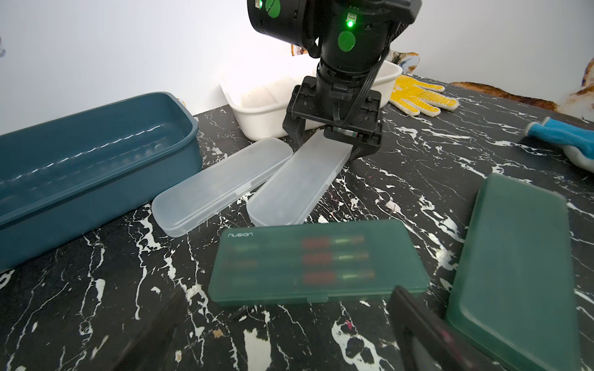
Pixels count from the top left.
Query: Please say distance from gripper finger tip until the green case at column 329, row 262. I need it in centimeters. Leave out the unit.
Result: 11.5
